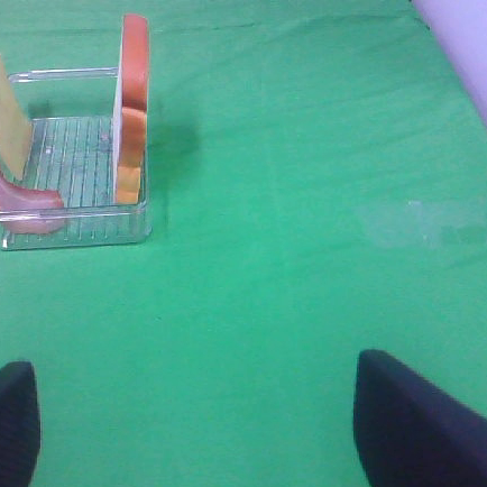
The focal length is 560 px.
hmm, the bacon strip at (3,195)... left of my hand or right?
left
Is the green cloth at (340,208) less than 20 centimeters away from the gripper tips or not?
no
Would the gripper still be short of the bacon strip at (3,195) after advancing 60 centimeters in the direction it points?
no
